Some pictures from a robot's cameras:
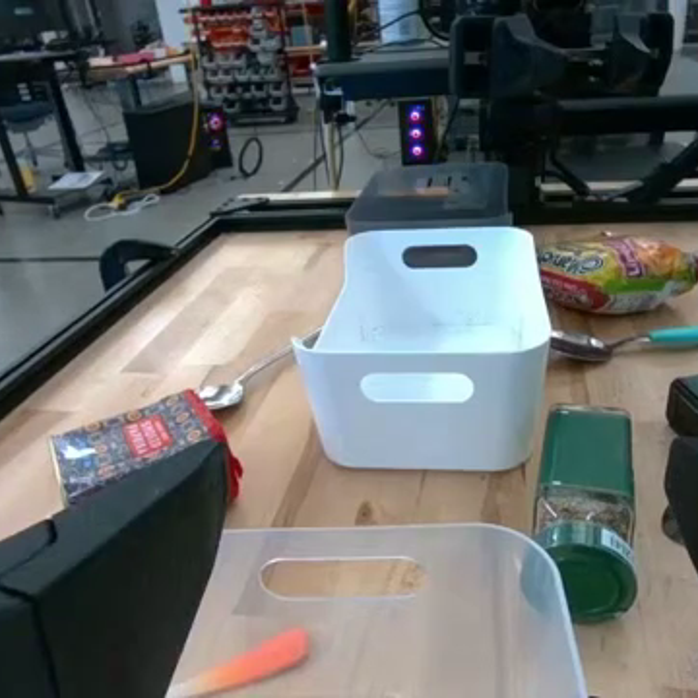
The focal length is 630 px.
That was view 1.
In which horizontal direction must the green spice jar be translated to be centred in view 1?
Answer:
left
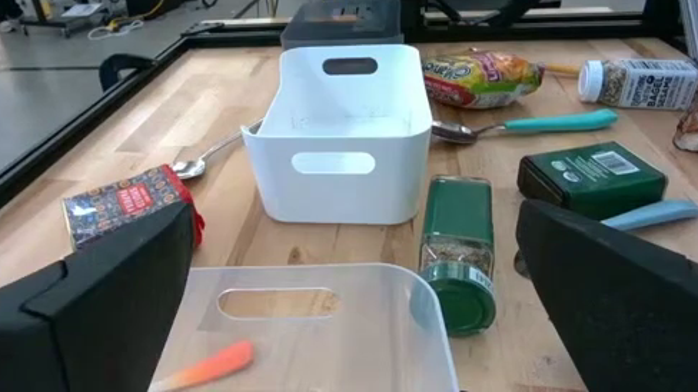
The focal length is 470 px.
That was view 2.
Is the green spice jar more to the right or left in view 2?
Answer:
right
